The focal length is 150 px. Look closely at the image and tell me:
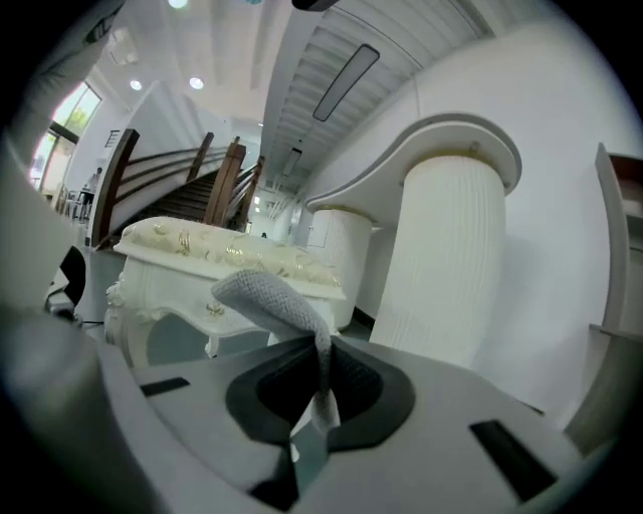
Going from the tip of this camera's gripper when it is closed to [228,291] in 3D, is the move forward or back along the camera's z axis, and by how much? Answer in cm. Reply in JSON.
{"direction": "back", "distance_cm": 2.0}

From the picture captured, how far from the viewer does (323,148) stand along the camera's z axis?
2.829 metres

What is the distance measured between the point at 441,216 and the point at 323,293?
29.2cm

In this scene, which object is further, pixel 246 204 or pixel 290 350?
pixel 246 204

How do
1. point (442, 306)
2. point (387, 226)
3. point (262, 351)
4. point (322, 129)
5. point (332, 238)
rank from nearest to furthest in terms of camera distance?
point (262, 351) → point (442, 306) → point (332, 238) → point (387, 226) → point (322, 129)

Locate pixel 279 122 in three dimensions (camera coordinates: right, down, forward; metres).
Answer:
(-0.827, -2.610, 2.231)

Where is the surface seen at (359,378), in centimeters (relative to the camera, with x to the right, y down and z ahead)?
(1.9, 6.3, 6.7)

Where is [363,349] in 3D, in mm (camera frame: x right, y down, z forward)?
(23, 53, 80)

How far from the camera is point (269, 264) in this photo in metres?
0.134

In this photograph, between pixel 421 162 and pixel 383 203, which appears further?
pixel 383 203

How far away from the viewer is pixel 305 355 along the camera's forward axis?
0.264 ft

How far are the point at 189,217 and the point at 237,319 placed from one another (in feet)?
8.309

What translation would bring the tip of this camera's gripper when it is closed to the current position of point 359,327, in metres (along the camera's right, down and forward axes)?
(0.267, 0.439, 0.928)

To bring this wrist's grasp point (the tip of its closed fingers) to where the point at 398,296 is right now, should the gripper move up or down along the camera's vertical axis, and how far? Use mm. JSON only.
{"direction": "down", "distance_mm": 32}

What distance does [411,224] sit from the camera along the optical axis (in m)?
0.331

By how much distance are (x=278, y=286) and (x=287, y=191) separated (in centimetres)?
468.2

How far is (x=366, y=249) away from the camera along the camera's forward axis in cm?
95.8

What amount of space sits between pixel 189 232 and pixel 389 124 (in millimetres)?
1948

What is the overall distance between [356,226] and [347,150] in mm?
1911

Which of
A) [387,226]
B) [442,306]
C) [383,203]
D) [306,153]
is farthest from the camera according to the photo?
[306,153]

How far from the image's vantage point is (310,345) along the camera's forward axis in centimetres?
8.7

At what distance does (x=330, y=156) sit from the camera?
2727 mm

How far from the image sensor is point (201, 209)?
1.991 meters

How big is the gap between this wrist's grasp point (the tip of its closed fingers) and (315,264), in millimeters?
70

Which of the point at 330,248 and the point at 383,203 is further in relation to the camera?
the point at 330,248

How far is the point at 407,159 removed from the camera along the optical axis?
334 mm

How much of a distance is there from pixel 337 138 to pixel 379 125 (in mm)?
1391
